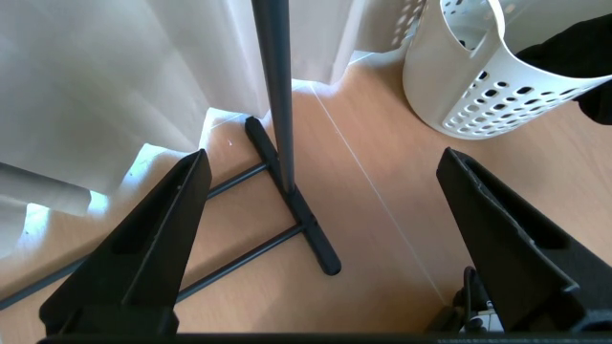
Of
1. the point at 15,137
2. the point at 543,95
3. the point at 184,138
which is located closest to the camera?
the point at 15,137

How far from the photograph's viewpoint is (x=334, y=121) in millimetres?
798

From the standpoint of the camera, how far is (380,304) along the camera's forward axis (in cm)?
67.1

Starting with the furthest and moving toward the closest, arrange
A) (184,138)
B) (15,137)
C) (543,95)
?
(184,138)
(543,95)
(15,137)

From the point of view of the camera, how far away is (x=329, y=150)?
2.539ft

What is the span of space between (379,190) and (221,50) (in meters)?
0.463

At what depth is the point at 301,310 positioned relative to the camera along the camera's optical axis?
665 millimetres

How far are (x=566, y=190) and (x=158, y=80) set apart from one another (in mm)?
934

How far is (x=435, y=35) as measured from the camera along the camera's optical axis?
22.04 inches

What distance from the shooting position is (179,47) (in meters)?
0.524

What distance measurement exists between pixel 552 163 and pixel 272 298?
2.487 ft

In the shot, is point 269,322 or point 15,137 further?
point 269,322

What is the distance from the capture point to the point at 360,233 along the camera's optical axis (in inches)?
28.17

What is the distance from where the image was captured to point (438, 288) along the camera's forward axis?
684 millimetres

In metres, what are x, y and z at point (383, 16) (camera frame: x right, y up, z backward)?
(0.177, 0.353, -0.696)

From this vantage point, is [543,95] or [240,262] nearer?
[543,95]

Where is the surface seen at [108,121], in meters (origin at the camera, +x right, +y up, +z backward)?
(-0.367, 0.098, -0.578)

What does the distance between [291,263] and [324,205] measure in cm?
15.1

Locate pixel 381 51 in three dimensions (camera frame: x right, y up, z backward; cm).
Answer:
(19.7, 31.7, -80.3)

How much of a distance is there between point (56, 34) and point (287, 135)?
0.272 m

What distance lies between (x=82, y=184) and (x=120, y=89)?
0.871ft

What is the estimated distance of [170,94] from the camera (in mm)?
557
